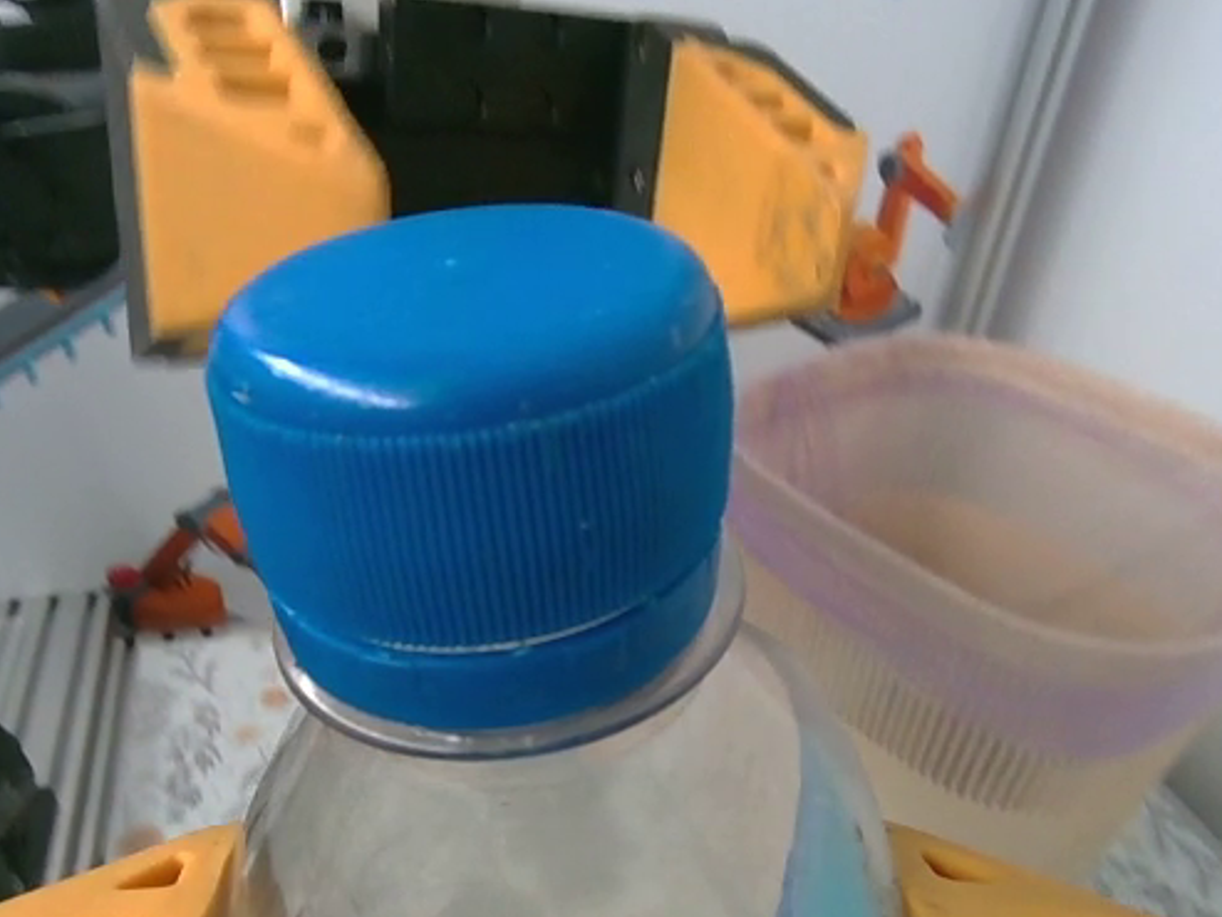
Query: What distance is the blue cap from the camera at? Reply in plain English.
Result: In this image, the depth of the blue cap is roughly 4.8 centimeters.
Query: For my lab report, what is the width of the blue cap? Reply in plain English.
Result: Edge to edge, the blue cap spans 2.9 centimeters.
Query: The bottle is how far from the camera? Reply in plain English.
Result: Relative to the camera, the bottle sits at a depth of 6.0 centimeters.
